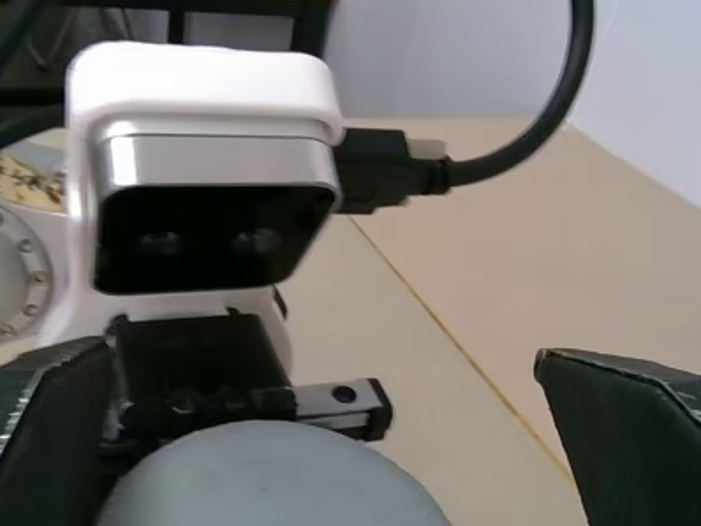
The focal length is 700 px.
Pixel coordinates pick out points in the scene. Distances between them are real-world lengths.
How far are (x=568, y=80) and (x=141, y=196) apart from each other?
9.6 centimetres

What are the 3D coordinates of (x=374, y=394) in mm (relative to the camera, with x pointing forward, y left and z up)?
(152, -5, -29)

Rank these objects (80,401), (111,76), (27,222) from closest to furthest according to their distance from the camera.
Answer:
1. (80,401)
2. (111,76)
3. (27,222)

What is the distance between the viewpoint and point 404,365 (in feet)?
1.482

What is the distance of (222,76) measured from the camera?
118 mm

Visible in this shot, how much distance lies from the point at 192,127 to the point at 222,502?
60 mm

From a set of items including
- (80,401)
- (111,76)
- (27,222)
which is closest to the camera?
(80,401)

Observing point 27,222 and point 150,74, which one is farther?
point 27,222

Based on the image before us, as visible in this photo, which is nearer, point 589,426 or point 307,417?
point 589,426

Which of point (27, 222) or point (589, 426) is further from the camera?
point (27, 222)

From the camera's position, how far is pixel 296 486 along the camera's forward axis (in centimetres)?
9.2

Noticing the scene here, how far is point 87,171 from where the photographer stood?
11.5cm

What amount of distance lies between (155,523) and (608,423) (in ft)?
0.190

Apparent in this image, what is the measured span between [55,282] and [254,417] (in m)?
0.114

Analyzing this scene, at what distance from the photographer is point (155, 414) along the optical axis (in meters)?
0.124

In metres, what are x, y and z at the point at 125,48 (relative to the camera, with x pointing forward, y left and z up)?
(0.117, 0.038, 0.037)

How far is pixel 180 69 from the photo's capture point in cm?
11.6

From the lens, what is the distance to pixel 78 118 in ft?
0.360

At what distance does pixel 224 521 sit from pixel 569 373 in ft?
0.164

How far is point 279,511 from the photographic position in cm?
8.8

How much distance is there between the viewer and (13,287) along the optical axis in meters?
0.205

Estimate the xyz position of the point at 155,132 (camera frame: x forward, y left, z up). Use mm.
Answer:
(110, 31, 21)

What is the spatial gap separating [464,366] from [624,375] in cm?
38.6
